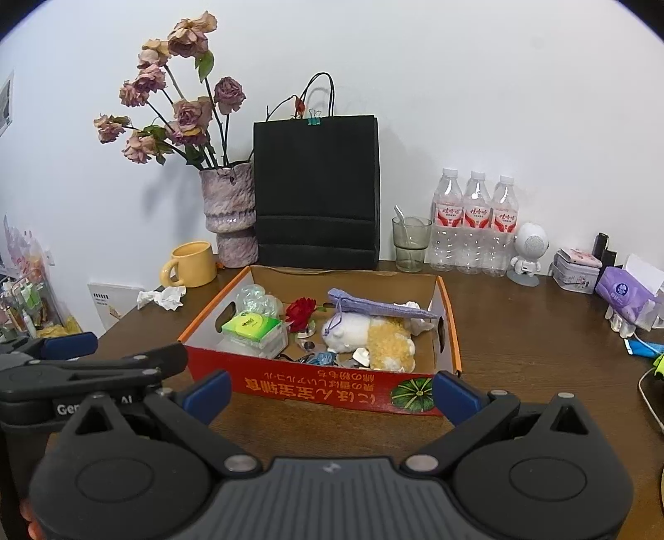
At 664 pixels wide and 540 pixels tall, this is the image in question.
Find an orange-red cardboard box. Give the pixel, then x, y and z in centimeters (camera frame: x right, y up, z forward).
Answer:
(316, 386), at (-1.9, -9.5, 32.9)

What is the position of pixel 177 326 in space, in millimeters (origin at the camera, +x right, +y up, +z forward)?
(-280, -48, 503)

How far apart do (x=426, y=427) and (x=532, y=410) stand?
26.8cm

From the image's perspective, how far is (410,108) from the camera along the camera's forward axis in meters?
0.545

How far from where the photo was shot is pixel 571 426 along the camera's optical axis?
0.210ft

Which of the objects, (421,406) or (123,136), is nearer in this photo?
(421,406)

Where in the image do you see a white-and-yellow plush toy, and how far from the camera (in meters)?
(369, 335), 0.398 meters

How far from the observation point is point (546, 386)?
344 mm

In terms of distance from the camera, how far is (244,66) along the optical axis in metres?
0.554

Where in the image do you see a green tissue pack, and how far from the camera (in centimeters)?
[251, 326], 38.4 centimeters

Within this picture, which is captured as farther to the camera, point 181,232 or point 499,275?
point 181,232

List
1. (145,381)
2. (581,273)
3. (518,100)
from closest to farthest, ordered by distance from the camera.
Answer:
(145,381) < (518,100) < (581,273)

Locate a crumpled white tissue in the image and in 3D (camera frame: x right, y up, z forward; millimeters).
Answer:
(164, 297), at (-345, 5, 565)

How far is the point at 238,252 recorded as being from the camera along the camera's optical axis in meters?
0.689

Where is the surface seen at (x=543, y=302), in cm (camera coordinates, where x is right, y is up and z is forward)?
(43.2, -0.5, 52.9)

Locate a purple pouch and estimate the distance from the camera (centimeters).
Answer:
[378, 308], 38.5 centimeters

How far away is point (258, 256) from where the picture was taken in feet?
2.399

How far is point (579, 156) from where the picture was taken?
478 millimetres

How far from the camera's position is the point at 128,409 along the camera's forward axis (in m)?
0.075

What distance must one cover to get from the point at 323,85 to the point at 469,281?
20.89 inches

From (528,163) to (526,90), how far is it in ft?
0.560

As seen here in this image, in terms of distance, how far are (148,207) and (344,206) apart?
2.132 feet
